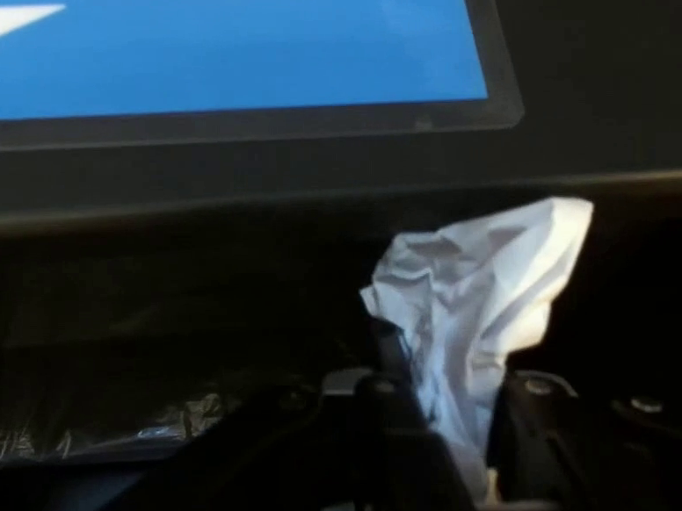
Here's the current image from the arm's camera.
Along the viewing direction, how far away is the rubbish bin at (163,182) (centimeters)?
12.3

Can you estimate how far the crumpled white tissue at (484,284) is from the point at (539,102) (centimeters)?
3.9

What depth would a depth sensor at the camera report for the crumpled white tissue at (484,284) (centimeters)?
13.3

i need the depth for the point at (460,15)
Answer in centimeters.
14.5

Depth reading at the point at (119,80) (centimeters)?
13.2

